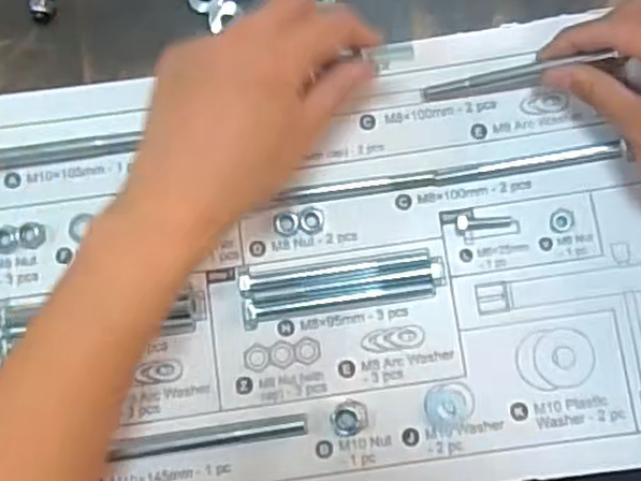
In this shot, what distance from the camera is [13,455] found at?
310 millimetres

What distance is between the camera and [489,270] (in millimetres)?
411

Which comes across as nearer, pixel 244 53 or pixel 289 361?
pixel 244 53

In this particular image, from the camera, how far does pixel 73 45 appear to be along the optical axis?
17.15 inches

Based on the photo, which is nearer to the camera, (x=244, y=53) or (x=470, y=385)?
(x=244, y=53)

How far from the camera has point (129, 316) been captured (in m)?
0.321

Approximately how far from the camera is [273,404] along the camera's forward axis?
41.6cm

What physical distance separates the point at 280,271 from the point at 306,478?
0.352 feet

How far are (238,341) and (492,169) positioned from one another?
0.546 feet

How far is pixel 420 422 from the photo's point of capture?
41.0 cm

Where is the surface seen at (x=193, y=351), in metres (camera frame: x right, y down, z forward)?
(-0.067, 0.058, 0.419)

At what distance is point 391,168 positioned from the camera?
41.9 cm

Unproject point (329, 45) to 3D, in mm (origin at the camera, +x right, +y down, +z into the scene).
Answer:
(4, -87, 332)

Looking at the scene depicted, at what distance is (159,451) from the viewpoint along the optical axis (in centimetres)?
41.4

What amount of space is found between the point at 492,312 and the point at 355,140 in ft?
0.389

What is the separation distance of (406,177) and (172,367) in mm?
162

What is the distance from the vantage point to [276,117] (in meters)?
0.326

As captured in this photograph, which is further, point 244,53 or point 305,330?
point 305,330

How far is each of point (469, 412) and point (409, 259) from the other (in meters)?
0.085

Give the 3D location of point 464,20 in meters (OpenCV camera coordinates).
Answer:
(0.083, -0.126, 0.426)

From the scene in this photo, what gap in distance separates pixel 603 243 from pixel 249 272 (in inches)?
7.49
